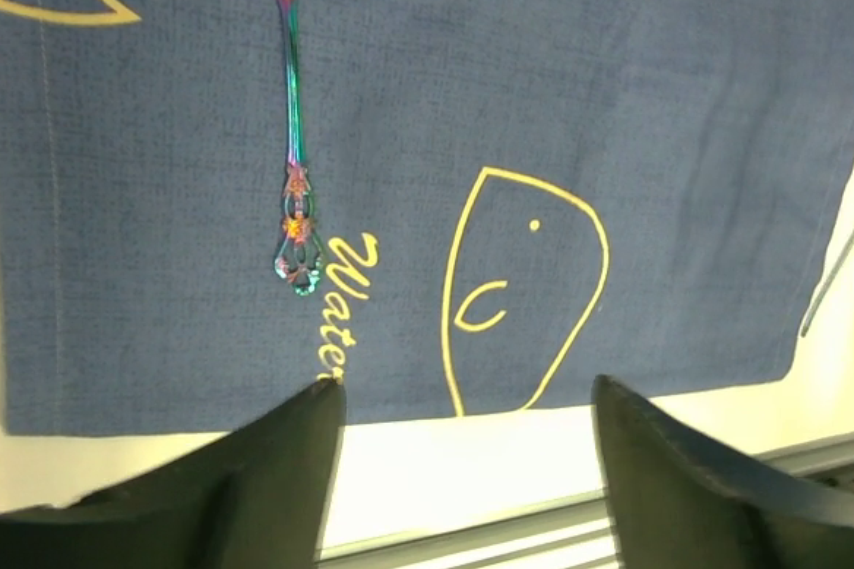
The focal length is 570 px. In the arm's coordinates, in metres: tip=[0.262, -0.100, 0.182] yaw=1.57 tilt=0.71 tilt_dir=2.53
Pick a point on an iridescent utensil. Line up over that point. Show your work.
Iridescent utensil: at (294, 139)
Where the gripper would land: (327, 266)
Gap right in the image ≈ -0.012 m
Gap up in the image ≈ 0.062 m
Image right, in the arm's axes = (cos(yaw), sin(yaw)) = (cos(1.57), sin(1.57)) = (0.001, 1.000)
Image up, in the arm's axes = (-sin(yaw), cos(yaw)) = (-1.000, 0.001)
Move = gap right * image right + gap up * image up = -0.012 * (0.001, 1.000) + 0.062 * (-1.000, 0.001) = (-0.062, -0.012) m
Target = tip + move = (0.262, -0.100) + (-0.062, -0.012) = (0.200, -0.112) m
Distance to move = sqrt((-0.062)^2 + (-0.012)^2) = 0.063 m
Already lined up (within 0.02 m)? 0.063 >= 0.02, so no
